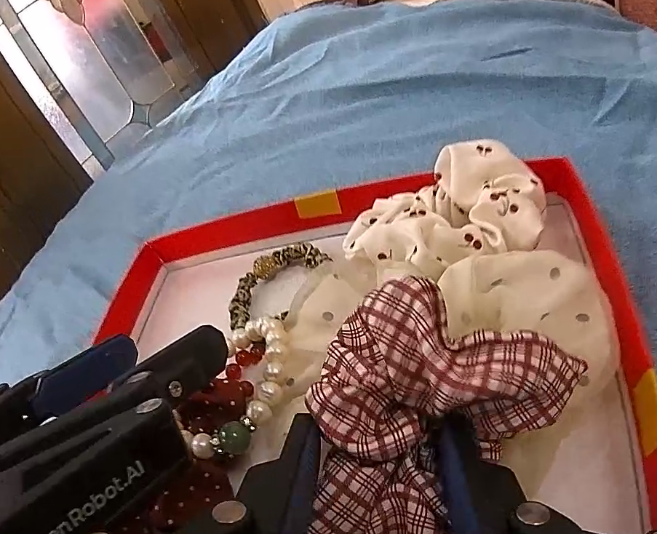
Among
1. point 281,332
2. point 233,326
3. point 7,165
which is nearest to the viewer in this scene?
point 281,332

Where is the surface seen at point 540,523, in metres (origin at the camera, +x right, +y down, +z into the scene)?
(0.038, 0.047, 0.065)

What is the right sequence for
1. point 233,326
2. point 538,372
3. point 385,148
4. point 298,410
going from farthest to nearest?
point 385,148 → point 233,326 → point 298,410 → point 538,372

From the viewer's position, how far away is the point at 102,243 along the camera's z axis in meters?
0.392

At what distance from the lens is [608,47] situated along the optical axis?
1.053 feet

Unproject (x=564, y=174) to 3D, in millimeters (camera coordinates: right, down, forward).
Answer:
(114, -48, 194)

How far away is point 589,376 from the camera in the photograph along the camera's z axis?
12.4 centimetres

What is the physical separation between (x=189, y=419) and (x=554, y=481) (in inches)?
5.40

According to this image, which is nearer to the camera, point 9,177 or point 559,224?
point 559,224

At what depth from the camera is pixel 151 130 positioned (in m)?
0.554

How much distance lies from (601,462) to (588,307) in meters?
0.054

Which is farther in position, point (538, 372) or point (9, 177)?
point (9, 177)

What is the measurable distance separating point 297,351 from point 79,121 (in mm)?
885

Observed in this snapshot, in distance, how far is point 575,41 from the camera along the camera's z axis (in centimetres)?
34.3

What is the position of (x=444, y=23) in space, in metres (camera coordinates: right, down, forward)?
(0.120, -0.272, 0.429)

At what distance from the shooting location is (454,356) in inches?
4.12

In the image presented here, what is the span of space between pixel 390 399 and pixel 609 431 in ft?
0.282

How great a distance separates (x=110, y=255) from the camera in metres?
0.364

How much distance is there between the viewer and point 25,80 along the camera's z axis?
2.234 ft

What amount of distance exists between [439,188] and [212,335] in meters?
0.113

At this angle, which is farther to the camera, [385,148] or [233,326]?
[385,148]

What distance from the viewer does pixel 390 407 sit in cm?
10.8

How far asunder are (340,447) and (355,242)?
4.25 inches
